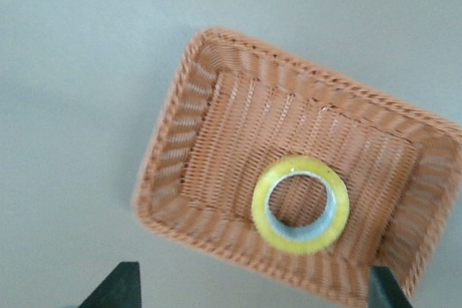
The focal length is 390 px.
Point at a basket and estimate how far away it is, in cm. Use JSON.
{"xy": [171, 166], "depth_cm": 47.2}
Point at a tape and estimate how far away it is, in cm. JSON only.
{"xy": [300, 204], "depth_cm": 50.7}
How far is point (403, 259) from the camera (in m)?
0.47
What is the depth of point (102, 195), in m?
0.50
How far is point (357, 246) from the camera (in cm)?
51.1
